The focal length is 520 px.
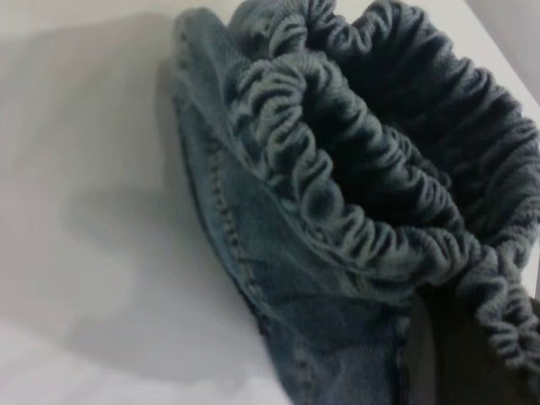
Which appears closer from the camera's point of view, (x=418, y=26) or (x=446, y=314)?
(x=446, y=314)

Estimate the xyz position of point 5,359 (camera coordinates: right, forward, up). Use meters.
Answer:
(-0.122, 0.236, -0.068)

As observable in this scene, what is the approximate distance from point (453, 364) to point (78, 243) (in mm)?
210

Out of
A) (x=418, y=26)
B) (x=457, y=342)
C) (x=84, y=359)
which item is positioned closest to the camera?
(x=457, y=342)

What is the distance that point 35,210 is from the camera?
0.24 m

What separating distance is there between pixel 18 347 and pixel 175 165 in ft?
0.40

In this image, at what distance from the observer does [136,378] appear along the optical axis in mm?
288

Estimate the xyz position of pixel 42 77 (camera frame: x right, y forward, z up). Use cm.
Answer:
(-10.7, 23.9, 6.0)

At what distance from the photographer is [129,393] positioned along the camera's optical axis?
28.5 cm

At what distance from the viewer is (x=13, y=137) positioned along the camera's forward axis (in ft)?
0.76

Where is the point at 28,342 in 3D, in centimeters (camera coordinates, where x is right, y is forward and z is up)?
(-11.5, 24.3, -6.2)

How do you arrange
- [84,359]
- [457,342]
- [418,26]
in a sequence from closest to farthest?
[457,342]
[418,26]
[84,359]

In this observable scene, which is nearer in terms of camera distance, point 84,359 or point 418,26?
point 418,26

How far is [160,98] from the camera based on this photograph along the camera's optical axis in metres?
0.29

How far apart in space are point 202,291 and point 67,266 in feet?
0.28

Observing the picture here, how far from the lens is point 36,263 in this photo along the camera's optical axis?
243 millimetres

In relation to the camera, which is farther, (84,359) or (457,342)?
(84,359)

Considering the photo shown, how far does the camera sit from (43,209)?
24.3cm

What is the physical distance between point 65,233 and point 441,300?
0.19m

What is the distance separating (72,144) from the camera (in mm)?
251

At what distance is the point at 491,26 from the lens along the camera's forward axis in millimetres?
719

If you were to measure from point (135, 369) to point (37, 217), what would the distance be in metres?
0.10
